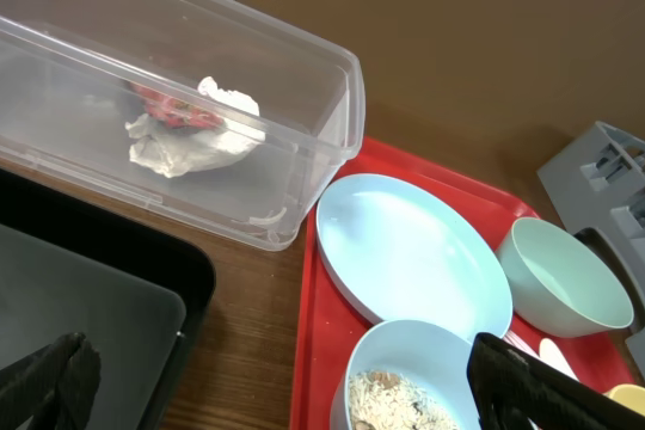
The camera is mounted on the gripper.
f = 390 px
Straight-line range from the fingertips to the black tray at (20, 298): 19.3 cm.
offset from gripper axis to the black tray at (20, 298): 14.9 cm left; 6.6 cm down.
